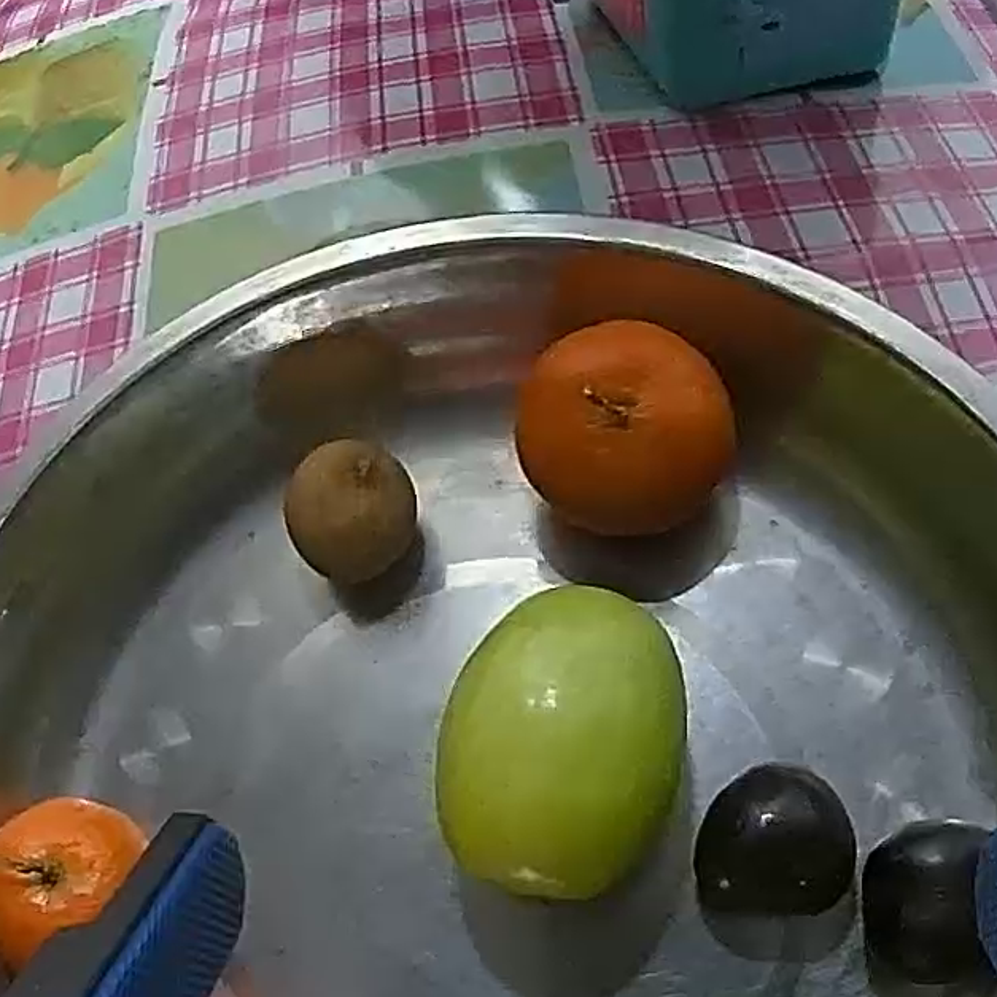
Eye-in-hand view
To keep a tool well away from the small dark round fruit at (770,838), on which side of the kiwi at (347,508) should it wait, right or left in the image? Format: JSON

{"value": "left"}

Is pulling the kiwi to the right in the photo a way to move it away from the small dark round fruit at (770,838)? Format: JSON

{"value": "no"}

